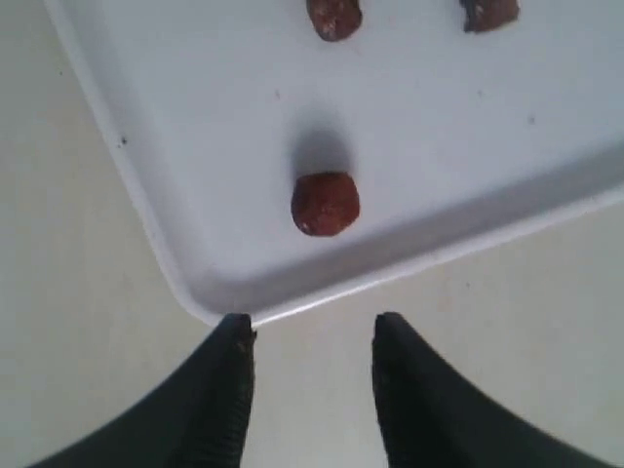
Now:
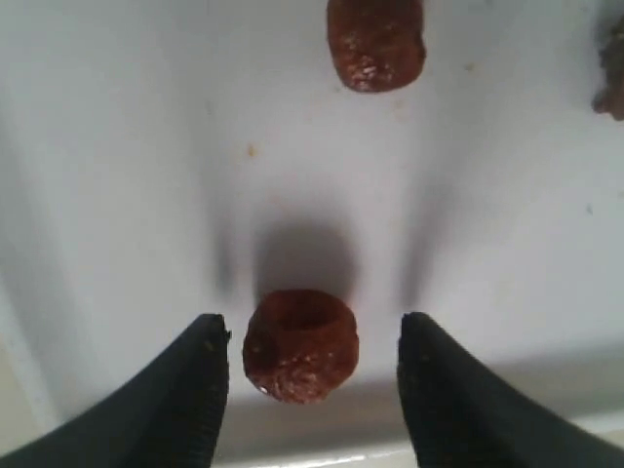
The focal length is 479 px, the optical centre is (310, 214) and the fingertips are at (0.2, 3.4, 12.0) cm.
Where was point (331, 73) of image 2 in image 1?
[314, 33]
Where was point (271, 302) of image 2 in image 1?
[304, 179]
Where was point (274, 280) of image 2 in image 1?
[304, 167]
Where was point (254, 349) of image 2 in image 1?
[297, 202]
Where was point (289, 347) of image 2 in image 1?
[317, 192]
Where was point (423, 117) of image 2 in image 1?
[370, 53]
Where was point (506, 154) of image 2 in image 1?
[421, 67]
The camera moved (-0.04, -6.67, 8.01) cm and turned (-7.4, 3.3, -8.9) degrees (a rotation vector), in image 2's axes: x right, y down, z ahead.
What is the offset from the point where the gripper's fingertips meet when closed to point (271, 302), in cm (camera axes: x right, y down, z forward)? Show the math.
In image 1: (304, 179)
Lens distortion: small
Corrected for the turn = (304, 179) rotated by (7.4, -3.3, 8.9) degrees = (287, 113)
Disparity in y = 113 − 302 = -189 px
Pixels from centre = 113 − 214 = -101 px
Depth = (focal length × move down − pixels from centre × move ahead) ÷ disparity = (479 × (-6.67) − (-101) × 8.01) ÷ (-189) = (-3194.93 − (-809.01)) ÷ (-189) = -2385.92 ÷ (-189) = 12.6 cm
Right of the camera = (x − centre x) × depth ÷ focal length = (271 − 310) × 12.6 ÷ 479 = -1.0 cm
Down from the camera = (y − centre y) × depth ÷ focal length = (302 − 214) × 12.6 ÷ 479 = 2.3 cm
Offset = (right, down, depth) − fingertips = (-1.0, 2.3, 12.6) − (0.2, 3.4, 12.0) = (-1.2, -1.1, 0.6) cm
Is that point where the fingertips would close? maybe
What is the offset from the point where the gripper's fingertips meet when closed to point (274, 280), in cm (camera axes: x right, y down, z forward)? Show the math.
In image 1: (304, 167)
Lens distortion: small
Corrected for the turn = (304, 167) rotated by (7.4, -3.3, 8.9) degrees = (288, 101)
Disparity in y = 101 − 280 = -179 px
Pixels from centre = 101 − 214 = -113 px
Depth = (focal length × move down − pixels from centre × move ahead) ÷ disparity = (479 × (-6.67) − (-113) × 8.01) ÷ (-179) = (-3194.93 − (-905.13)) ÷ (-179) = -2289.8 ÷ (-179) = 12.8 cm
Right of the camera = (x − centre x) × depth ÷ focal length = (274 − 310) × 12.8 ÷ 479 = -1.0 cm
Down from the camera = (y − centre y) × depth ÷ focal length = (280 − 214) × 12.8 ÷ 479 = 1.8 cm
Offset = (right, down, depth) − fingertips = (-1.0, 1.8, 12.8) − (0.2, 3.4, 12.0) = (-1.2, -1.6, 0.8) cm
Is that point where the fingertips would close? maybe
